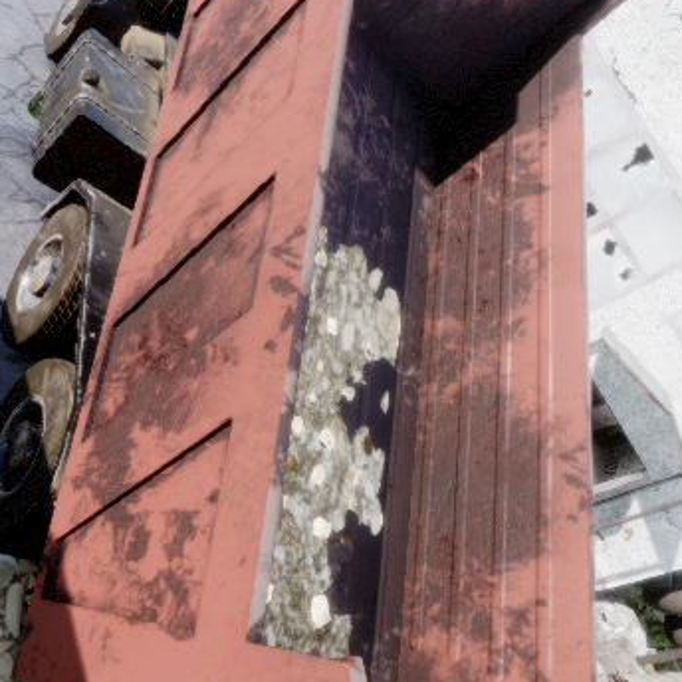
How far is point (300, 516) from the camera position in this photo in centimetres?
414

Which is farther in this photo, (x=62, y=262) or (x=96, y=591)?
(x=62, y=262)

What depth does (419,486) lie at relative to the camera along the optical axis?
5.30 meters

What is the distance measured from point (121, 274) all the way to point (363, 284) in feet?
7.45

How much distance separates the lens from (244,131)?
325cm

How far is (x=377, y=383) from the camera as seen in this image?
521cm

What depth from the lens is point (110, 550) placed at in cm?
257

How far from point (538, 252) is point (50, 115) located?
438 cm

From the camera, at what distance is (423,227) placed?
6.29m

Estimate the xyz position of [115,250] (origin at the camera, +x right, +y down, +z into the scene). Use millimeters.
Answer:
(-1662, -657, 4514)

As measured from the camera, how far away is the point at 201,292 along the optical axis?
2916 millimetres

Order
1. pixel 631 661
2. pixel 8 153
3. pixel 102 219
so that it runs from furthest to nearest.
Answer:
1. pixel 631 661
2. pixel 8 153
3. pixel 102 219

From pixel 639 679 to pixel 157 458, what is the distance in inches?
324

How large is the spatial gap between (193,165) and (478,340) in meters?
3.00

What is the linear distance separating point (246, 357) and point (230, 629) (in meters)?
1.00

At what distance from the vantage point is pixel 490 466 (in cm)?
501

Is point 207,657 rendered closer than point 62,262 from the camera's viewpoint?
Yes

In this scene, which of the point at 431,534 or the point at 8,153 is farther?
the point at 8,153

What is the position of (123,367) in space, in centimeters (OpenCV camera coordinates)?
(-111, 14, 310)

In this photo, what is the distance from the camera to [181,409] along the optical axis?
2592mm

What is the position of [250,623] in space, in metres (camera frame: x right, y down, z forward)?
(-0.29, 0.90, 1.93)

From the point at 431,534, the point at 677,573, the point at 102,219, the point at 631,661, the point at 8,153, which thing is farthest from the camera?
the point at 677,573

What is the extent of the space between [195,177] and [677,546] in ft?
43.1
